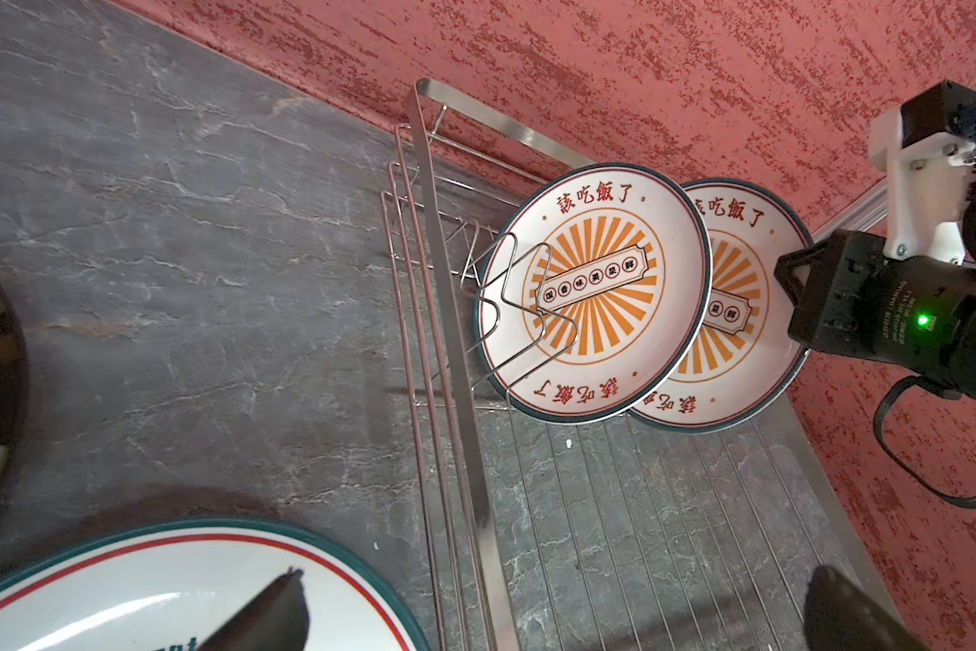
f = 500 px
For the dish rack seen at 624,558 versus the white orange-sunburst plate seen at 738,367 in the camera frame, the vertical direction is down.
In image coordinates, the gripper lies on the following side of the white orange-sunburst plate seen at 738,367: left.
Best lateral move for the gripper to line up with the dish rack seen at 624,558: right.
